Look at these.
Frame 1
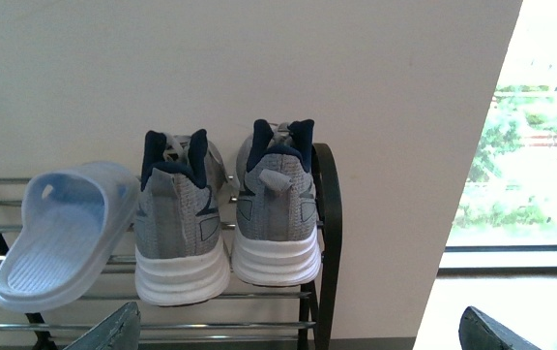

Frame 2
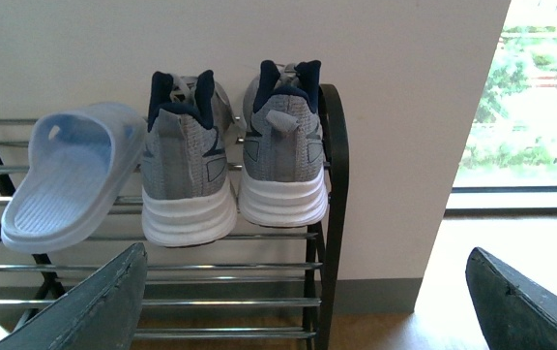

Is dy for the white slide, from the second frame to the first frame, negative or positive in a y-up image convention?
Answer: Negative.
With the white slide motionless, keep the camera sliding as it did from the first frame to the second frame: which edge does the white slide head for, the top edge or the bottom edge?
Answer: The top edge.
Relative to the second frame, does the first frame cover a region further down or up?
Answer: Up.
